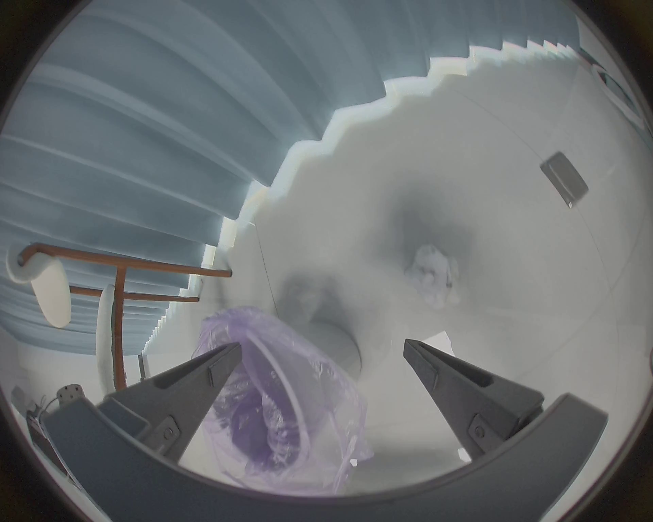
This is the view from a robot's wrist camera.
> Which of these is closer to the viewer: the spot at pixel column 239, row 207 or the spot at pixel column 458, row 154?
spot at pixel column 458, row 154
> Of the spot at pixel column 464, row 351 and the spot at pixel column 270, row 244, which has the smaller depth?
spot at pixel column 464, row 351
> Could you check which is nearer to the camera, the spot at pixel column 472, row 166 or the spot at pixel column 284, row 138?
spot at pixel column 472, row 166
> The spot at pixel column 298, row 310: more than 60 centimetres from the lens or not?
No
